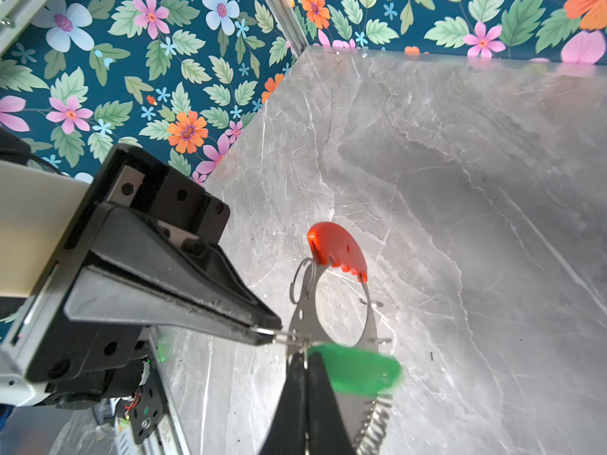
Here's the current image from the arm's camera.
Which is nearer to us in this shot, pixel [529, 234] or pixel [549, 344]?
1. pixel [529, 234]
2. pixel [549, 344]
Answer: 2
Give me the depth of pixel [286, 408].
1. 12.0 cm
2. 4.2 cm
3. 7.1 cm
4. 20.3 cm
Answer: 3
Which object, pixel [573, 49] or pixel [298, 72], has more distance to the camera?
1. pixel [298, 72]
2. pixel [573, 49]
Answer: 1
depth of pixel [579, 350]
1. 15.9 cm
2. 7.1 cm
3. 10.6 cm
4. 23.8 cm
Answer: 4
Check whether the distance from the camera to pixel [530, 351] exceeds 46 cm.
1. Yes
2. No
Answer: 2
